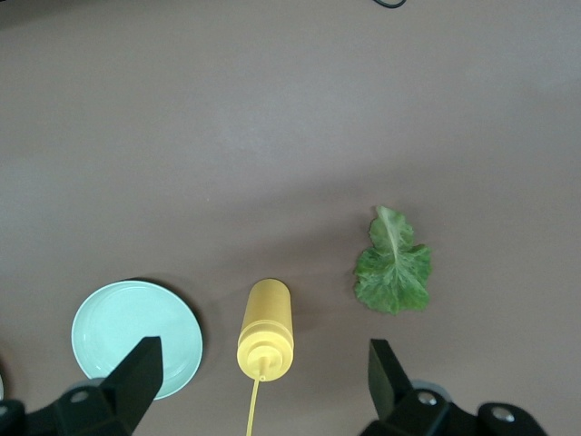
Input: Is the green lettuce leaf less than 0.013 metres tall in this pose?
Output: no
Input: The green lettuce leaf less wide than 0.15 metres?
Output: yes
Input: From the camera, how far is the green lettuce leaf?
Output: 0.520 metres
